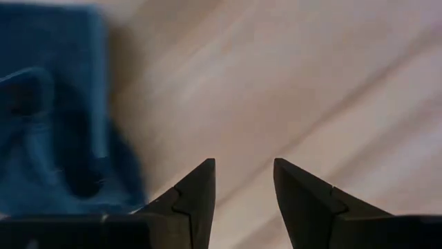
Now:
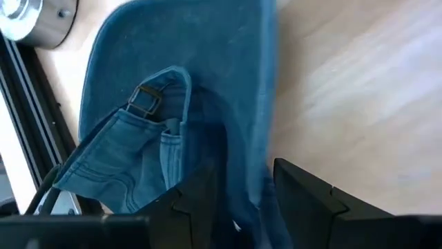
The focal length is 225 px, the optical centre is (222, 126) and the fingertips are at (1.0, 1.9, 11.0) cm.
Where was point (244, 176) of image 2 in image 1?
[90, 141]
